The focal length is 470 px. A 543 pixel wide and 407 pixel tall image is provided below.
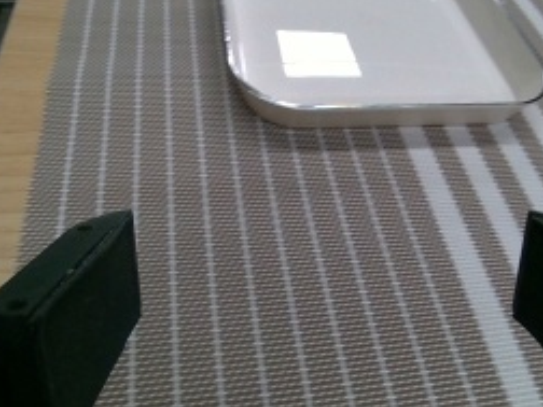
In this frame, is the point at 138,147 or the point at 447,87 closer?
the point at 138,147

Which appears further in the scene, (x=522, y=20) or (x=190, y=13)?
(x=522, y=20)

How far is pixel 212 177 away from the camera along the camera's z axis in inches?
7.22

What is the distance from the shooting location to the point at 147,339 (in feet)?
0.474

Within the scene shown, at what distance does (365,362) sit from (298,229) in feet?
0.173

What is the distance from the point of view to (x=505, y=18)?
0.245 meters

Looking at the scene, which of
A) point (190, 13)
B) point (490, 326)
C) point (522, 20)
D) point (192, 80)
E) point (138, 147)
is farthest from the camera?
point (522, 20)

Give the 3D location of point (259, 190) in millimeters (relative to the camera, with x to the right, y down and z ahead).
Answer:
(-4, -5, 182)

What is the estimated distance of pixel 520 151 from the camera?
209 millimetres

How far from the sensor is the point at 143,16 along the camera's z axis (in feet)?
0.787

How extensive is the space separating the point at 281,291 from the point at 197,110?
9.1cm

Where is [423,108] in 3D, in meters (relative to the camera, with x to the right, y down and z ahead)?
(0.065, -0.040, 0.196)

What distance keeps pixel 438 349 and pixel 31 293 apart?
12.7 cm

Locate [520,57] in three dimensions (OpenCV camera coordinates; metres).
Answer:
(0.129, -0.076, 0.237)

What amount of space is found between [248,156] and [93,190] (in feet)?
0.199

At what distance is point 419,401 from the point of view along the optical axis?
5.52 inches

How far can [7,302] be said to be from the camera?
0.064 m

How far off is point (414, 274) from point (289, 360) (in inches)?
2.20

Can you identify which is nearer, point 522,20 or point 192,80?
point 192,80

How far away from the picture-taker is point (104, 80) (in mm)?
209

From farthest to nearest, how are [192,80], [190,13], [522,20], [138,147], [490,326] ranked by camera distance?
[522,20]
[190,13]
[192,80]
[138,147]
[490,326]

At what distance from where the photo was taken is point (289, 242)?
169 mm

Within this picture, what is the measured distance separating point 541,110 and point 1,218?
24.2cm
